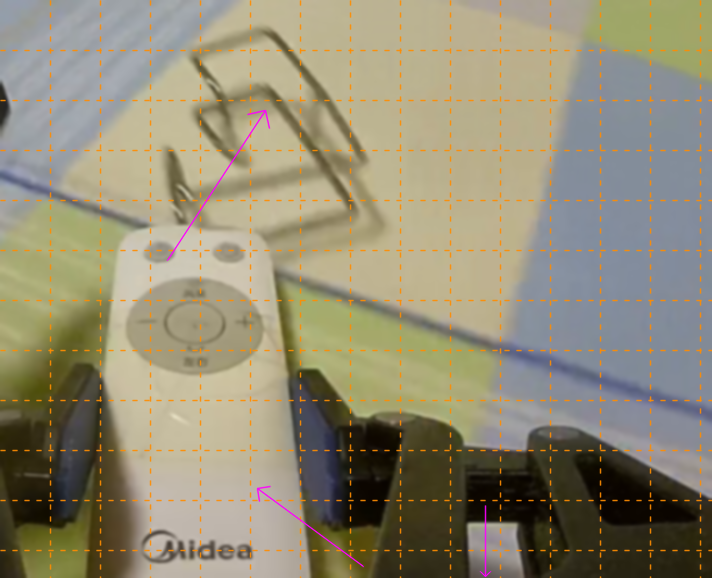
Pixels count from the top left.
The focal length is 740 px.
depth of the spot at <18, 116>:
25 cm.
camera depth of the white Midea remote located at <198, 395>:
14 cm.
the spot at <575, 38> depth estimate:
31 cm.
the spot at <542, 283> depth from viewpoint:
22 cm.
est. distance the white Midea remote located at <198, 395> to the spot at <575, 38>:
25 cm.
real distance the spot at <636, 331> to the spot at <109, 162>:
18 cm.
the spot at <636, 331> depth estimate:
21 cm.
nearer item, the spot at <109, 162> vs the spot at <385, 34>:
The spot at <109, 162>.
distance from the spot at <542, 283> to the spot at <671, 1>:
22 cm.
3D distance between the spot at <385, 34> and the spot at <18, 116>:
15 cm.
